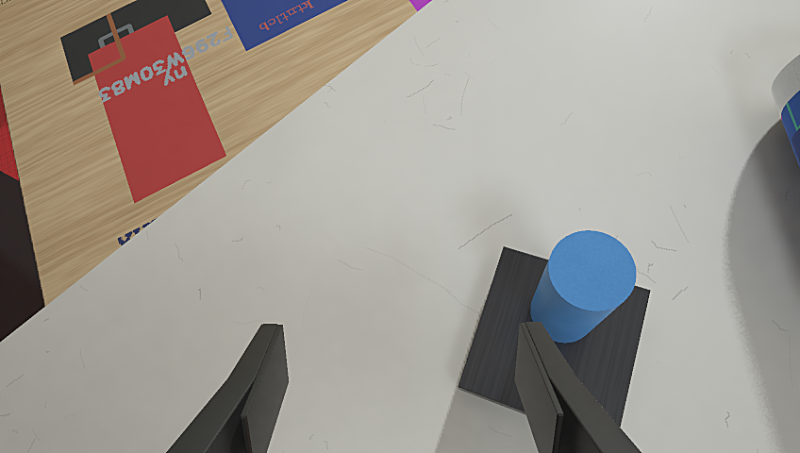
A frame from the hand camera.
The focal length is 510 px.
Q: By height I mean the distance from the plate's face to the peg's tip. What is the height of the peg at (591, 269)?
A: 6.5 centimetres
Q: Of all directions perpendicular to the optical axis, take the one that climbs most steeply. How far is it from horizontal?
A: 23°
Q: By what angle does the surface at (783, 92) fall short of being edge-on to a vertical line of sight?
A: 6°
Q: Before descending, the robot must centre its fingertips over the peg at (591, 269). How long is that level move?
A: 6.6 centimetres
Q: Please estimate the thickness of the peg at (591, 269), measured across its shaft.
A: 2.8 centimetres
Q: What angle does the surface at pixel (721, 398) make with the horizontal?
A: 0°
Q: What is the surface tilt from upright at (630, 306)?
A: 90°
